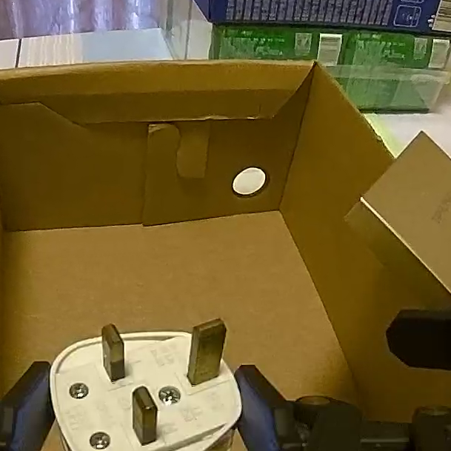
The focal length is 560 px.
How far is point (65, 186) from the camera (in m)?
0.363
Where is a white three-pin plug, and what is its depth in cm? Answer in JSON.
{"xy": [141, 408], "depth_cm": 12.5}
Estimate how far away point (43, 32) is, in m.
1.427
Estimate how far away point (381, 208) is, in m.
0.152
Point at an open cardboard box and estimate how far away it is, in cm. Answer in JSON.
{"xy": [145, 230], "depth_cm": 39.2}
